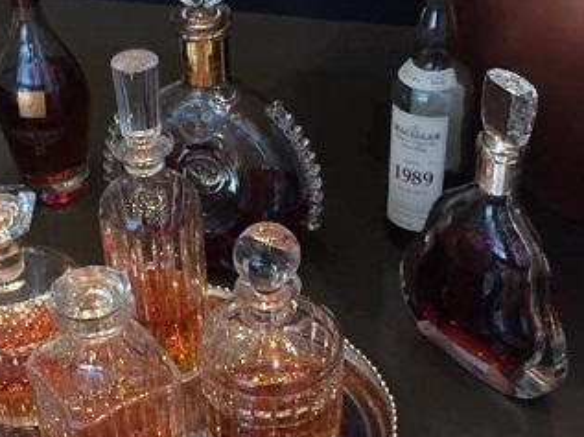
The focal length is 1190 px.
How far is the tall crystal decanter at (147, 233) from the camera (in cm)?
80.9
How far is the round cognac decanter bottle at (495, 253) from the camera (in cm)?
78.7
